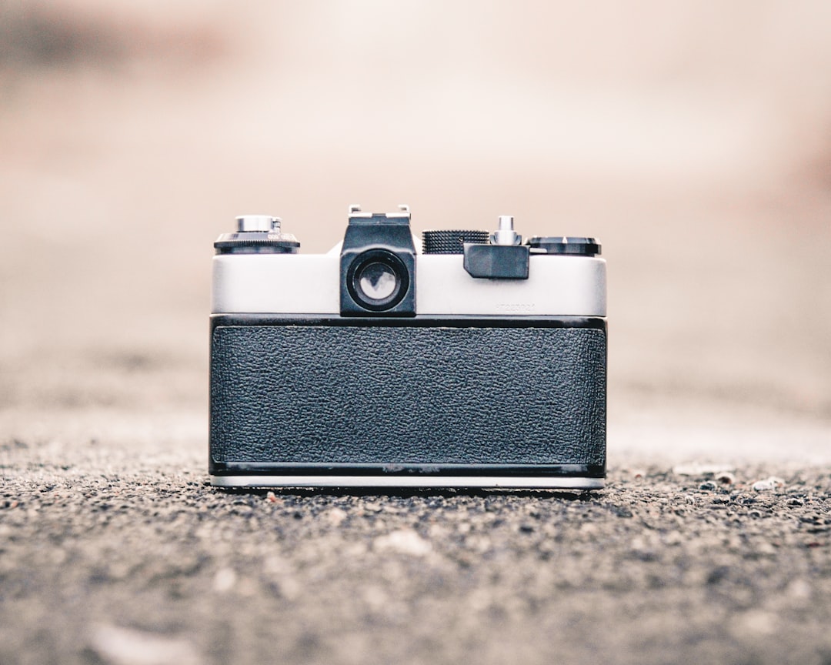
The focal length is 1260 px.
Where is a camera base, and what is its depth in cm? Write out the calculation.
Pixel: (419, 481)
Opposite edges: (210, 481), (602, 481)
Apparent size = 602 − 210 = 392 px
Actual size ≈ 13.7 cm
Distance from the camera = focal length × actual size ÷ apparent size = 1260 × 13.7 ÷ 392 = 44.0 cm
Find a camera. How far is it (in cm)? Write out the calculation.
Pixel: (408, 359)
Opposite edges: (211, 355), (604, 362)
Apparent size = √((604 − 211)² + (362 − 355)²) = 393 px
Actual size ≈ 13.7 cm
Distance from the camera = focal length × actual size ÷ apparent size = 1260 × 13.7 ÷ 393 = 43.9 cm
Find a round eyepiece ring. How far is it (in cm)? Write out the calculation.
Pixel: (377, 280)
Opposite edges: (352, 264), (404, 295)
Apparent size = √((404 − 352)² + (295 − 264)²) = 61 px
Actual size ≈ 2.1 cm
Distance from the camera = focal length × actual size ÷ apparent size = 1260 × 2.1 ÷ 61 = 43.4 cm
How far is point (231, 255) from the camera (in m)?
0.438
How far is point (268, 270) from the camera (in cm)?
43.7
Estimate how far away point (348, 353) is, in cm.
43.9
